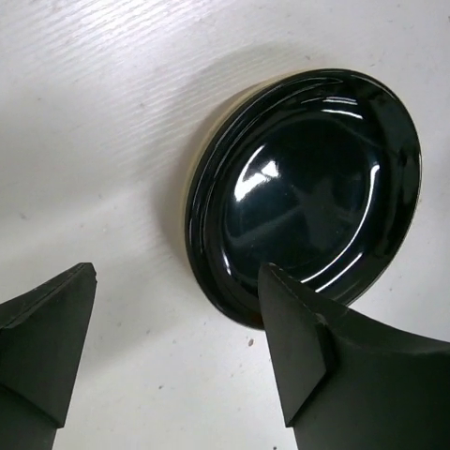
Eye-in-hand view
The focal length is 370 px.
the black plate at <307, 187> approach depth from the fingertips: 7.4 cm
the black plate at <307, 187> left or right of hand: right
